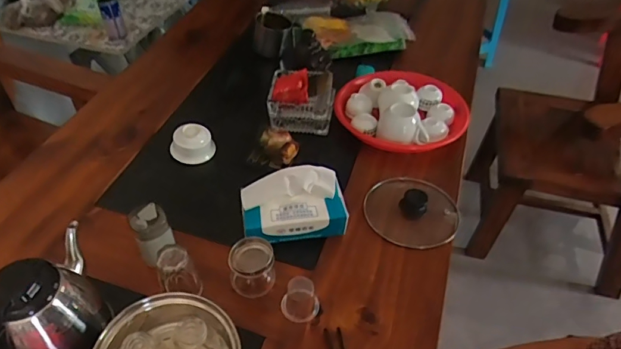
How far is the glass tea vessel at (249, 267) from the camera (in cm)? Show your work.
Edges: (251, 237), (251, 298)
True size ≈ 8.7 cm
Size in pixels = 298 - 237 = 61 px
Focal length ≈ 440 px
Depth = focal length × true size / size in pixels = 440 × 8.7 / 61 = 62.8 cm
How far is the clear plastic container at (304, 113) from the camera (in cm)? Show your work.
Edges: (266, 101), (334, 101)
True size ≈ 13.6 cm
Size in pixels = 334 - 266 = 68 px
Depth = focal length × true size / size in pixels = 440 × 13.6 / 68 = 88.0 cm
